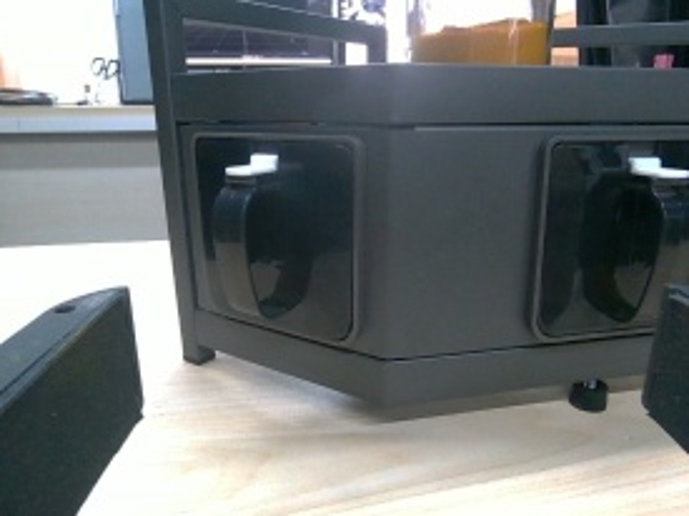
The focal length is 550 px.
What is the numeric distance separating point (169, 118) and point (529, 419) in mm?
177

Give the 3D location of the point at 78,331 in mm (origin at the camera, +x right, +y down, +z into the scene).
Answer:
(-41, 12, 84)

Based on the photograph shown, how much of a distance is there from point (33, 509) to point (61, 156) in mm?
1580

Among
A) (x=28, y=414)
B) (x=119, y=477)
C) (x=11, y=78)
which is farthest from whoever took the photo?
(x=11, y=78)

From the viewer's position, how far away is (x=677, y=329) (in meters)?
0.099

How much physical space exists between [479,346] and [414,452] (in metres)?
0.042

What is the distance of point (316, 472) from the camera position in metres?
0.169

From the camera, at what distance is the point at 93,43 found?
299.7 centimetres

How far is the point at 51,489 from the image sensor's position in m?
0.075

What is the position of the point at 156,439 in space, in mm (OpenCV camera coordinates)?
(-65, 62, 184)

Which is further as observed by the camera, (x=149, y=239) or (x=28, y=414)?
(x=149, y=239)

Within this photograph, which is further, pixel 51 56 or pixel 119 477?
pixel 51 56

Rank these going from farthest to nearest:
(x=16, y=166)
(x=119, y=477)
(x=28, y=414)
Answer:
(x=16, y=166)
(x=119, y=477)
(x=28, y=414)

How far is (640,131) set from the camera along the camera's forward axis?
18.3 centimetres

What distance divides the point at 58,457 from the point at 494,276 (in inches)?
5.63

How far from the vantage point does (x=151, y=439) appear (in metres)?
0.184

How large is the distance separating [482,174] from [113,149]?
149.3cm

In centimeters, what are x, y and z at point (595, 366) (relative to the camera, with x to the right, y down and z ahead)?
(9.5, 4.1, 20.6)

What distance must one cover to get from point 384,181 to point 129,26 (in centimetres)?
267.1

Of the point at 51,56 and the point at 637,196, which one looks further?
the point at 51,56

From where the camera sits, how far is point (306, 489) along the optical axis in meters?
0.161

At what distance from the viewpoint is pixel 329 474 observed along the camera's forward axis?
0.168 meters

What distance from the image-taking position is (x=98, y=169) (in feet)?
4.870
